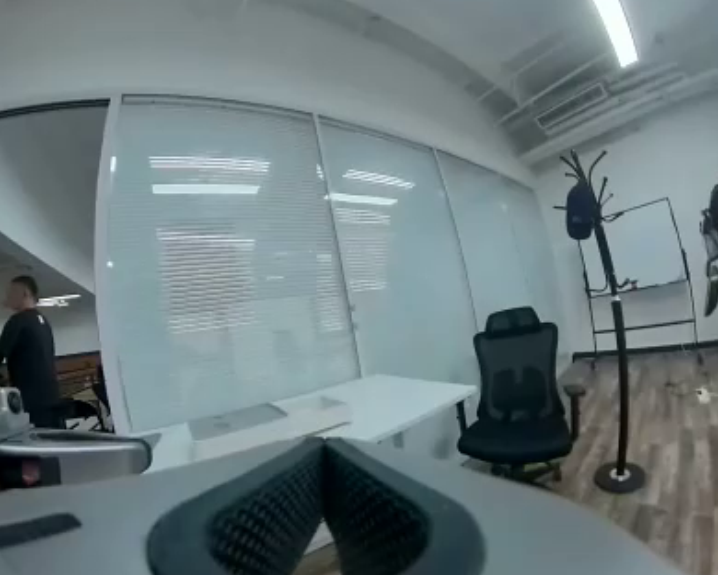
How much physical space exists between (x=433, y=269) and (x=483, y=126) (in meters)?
2.17

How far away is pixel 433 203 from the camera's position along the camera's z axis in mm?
1972

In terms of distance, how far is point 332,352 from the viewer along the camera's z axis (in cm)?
130.7

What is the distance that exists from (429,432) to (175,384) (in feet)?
4.81

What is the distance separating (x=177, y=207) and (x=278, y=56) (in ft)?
4.23

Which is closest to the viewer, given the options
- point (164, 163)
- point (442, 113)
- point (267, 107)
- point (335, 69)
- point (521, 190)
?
point (164, 163)

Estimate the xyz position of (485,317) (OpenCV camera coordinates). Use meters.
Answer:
(0.978, 0.226, 2.076)

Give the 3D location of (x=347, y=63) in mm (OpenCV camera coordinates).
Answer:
(-48, -1702, 1808)

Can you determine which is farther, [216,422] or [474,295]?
[474,295]

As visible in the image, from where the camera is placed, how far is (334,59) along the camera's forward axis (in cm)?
174.7

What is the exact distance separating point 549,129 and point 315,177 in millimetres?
3052

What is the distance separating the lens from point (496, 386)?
4.987 feet

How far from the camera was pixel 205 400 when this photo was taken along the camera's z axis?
94.2 centimetres

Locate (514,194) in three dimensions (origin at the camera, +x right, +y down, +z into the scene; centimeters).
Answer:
(175.4, -104.6, 290.1)

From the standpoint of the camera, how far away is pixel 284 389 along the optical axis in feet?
3.73

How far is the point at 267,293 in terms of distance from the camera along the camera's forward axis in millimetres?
1183

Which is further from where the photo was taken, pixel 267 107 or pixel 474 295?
pixel 474 295

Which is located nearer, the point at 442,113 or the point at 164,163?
the point at 164,163

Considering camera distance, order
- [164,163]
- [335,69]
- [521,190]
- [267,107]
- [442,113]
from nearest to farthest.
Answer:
[164,163] < [267,107] < [335,69] < [442,113] < [521,190]

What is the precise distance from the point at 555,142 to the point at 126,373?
430.6cm

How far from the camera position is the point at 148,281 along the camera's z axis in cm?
90.8

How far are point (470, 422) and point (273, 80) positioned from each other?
2592mm

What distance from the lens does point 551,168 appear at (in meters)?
3.20
